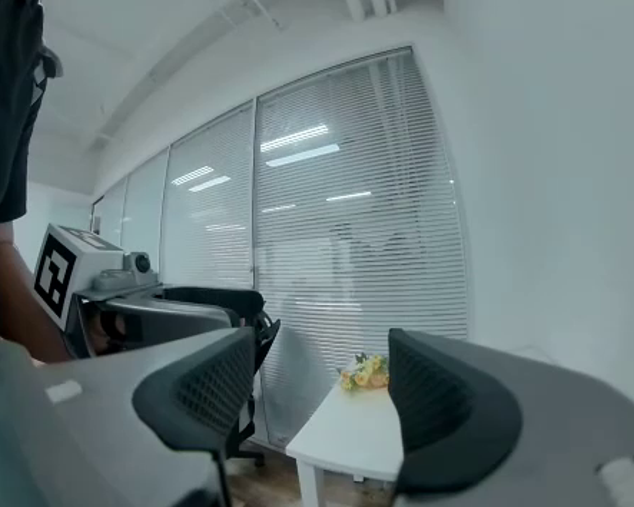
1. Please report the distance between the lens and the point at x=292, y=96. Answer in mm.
approximately 1231 mm
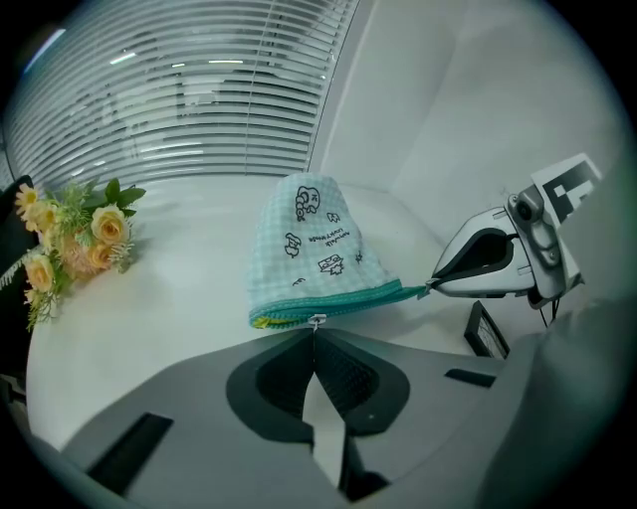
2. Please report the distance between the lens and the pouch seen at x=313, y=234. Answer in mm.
approximately 159 mm
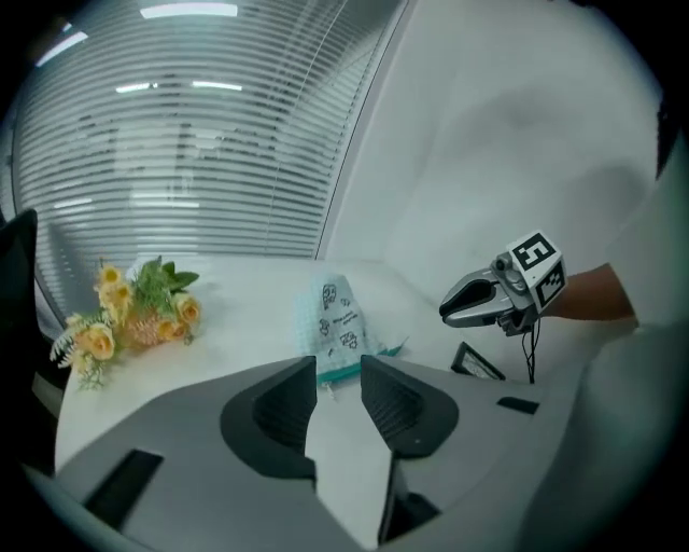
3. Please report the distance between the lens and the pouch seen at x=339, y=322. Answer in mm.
approximately 273 mm
